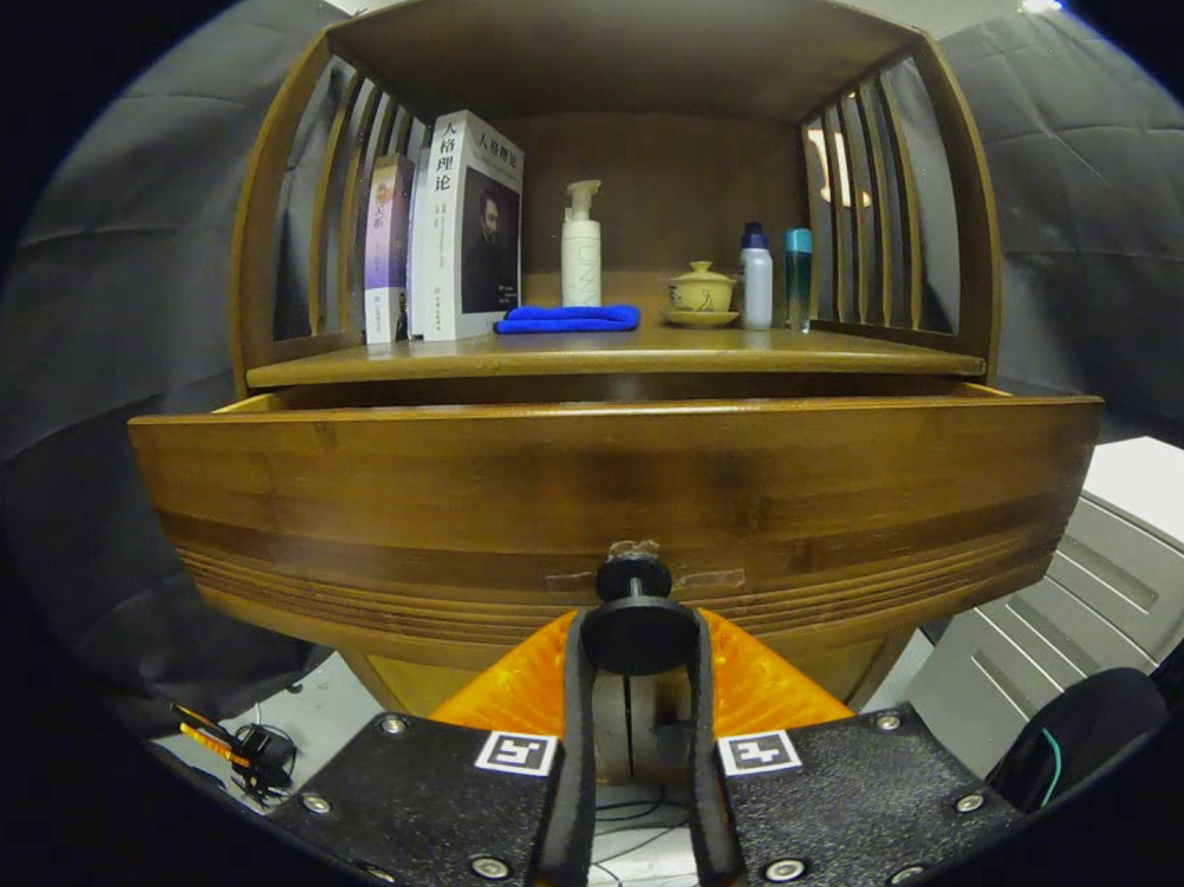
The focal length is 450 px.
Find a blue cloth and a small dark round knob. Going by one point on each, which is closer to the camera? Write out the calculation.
Blue cloth: pixel (569, 319), depth ~ 42.8 cm
Small dark round knob: pixel (635, 613), depth ~ 11.7 cm
Depths: 11.7 < 42.8
Answer: small dark round knob
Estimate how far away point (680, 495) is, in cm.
14.3
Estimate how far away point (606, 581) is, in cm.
14.0
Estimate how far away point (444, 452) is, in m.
0.14
